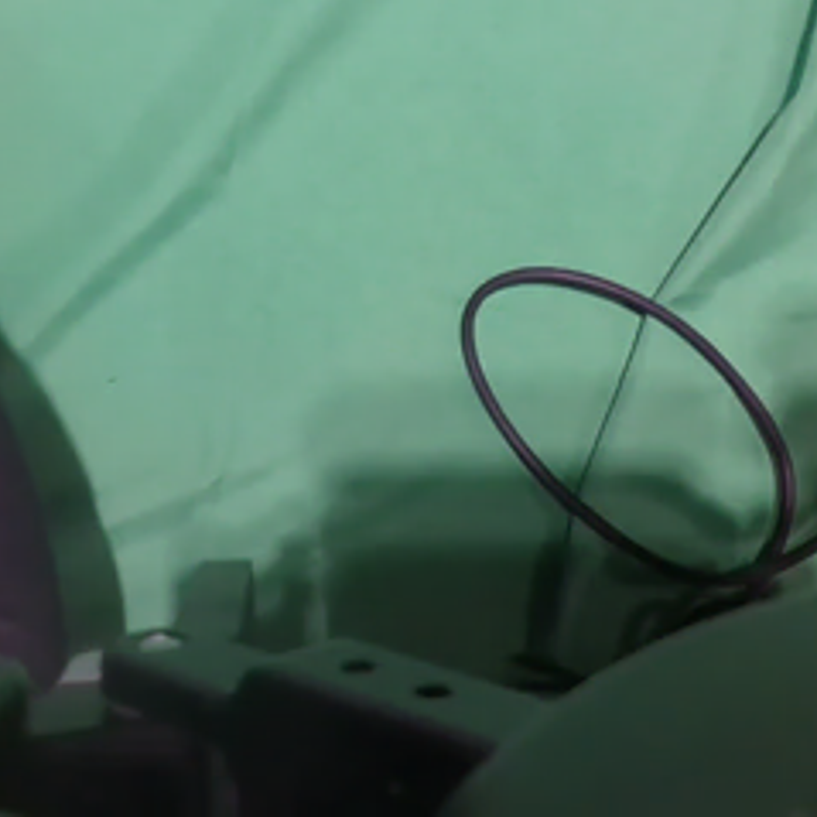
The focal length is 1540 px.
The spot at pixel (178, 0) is 0.0 in above the table.
